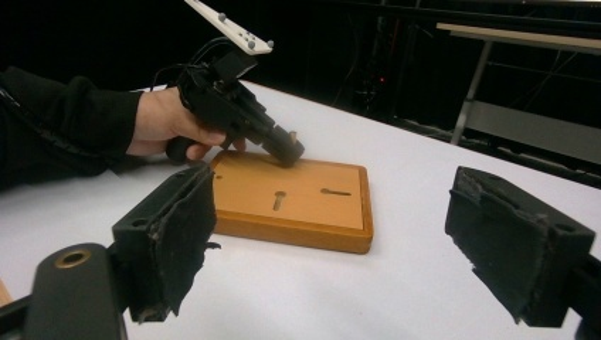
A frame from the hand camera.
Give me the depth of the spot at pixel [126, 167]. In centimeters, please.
35.6 centimeters
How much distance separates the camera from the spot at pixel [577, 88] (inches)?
61.3 inches
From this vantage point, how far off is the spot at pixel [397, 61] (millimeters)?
1854 millimeters
